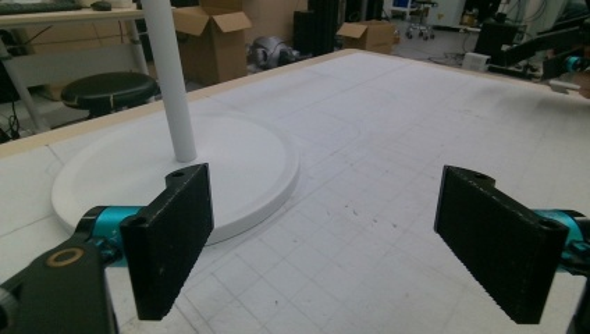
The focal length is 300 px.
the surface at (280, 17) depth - 3031 millimetres.
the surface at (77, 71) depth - 1569 millimetres.
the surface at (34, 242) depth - 202 millimetres.
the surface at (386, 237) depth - 211 millimetres.
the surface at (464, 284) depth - 180 millimetres.
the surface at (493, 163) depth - 296 millimetres.
